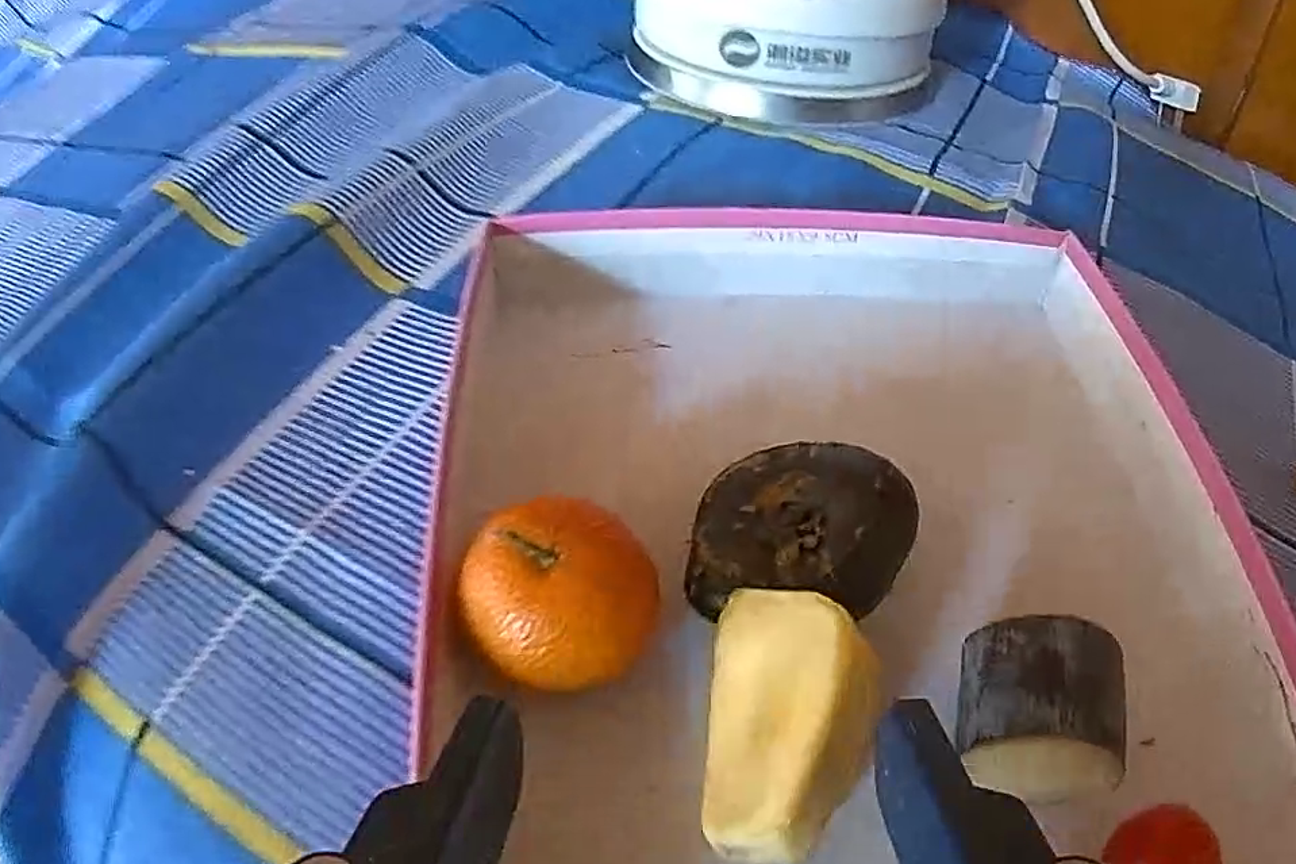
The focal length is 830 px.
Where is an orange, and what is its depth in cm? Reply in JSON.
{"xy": [557, 592], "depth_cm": 14.9}
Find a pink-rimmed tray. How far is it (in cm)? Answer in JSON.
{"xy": [1164, 400], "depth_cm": 20.4}
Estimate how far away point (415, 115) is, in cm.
31.4
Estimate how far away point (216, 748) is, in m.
0.154
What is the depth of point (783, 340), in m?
0.242
